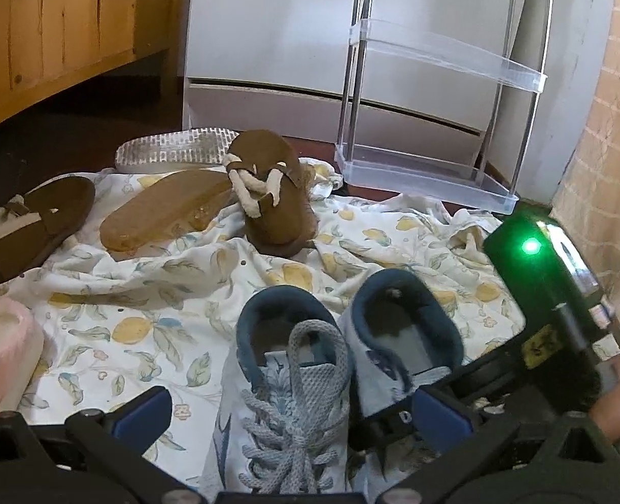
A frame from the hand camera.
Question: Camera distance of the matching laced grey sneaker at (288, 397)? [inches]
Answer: 8.0 inches.

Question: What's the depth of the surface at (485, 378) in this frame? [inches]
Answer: Depth: 6.4 inches.

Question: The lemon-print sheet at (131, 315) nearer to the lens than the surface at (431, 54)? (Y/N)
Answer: Y.

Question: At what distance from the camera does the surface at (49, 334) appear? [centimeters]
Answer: I'd say 30.3 centimeters.

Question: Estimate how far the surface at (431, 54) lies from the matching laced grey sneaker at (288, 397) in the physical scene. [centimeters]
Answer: The distance is about 53.3 centimeters.

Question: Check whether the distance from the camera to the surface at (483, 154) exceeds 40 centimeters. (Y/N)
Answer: Y.

